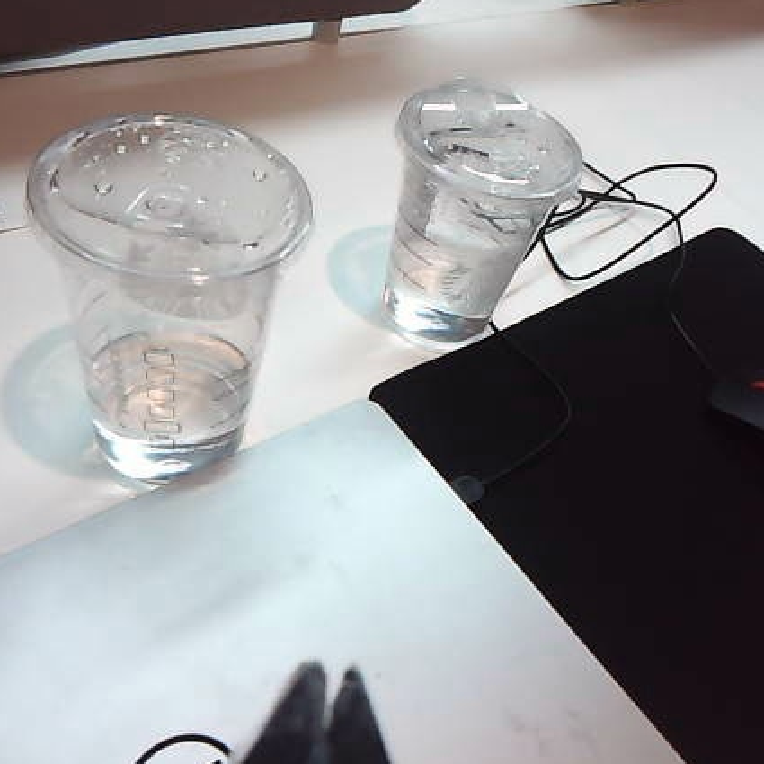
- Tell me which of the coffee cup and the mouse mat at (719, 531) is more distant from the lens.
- The mouse mat
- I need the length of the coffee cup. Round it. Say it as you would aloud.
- Fifteen centimetres
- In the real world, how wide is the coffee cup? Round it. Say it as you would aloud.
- Nine centimetres
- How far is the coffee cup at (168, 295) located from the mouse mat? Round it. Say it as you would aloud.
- Thirty centimetres
